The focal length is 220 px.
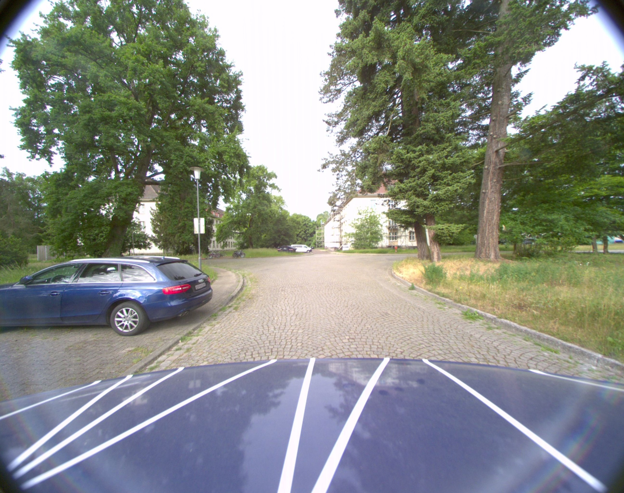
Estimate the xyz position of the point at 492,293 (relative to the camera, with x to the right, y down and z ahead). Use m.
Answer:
(4.61, 1.13, 5.63)

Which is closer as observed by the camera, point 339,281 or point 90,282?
point 90,282

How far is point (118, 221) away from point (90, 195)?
2.78m

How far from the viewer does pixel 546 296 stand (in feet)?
16.3

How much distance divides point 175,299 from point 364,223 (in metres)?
39.3

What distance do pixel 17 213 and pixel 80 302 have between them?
324ft

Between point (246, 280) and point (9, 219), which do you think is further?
point (9, 219)

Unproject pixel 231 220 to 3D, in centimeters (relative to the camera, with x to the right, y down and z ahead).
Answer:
(-1874, -667, 5060)

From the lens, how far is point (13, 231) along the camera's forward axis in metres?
52.3

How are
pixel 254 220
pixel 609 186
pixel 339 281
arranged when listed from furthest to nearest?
pixel 254 220 → pixel 609 186 → pixel 339 281

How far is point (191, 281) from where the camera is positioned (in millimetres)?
4851

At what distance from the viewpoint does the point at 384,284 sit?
942cm

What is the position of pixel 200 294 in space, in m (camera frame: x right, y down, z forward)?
(-2.56, 1.03, 4.97)

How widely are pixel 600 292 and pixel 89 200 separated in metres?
24.7

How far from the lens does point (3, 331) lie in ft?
13.1

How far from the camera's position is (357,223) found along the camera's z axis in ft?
134

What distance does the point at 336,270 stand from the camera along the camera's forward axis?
554 inches

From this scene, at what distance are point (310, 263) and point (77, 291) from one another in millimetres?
16591

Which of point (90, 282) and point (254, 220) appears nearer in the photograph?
point (90, 282)

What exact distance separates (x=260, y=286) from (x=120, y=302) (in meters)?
5.80

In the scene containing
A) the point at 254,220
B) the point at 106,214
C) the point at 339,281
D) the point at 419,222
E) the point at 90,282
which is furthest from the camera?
the point at 254,220

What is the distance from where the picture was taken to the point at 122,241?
63.6 feet

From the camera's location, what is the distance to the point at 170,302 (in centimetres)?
408
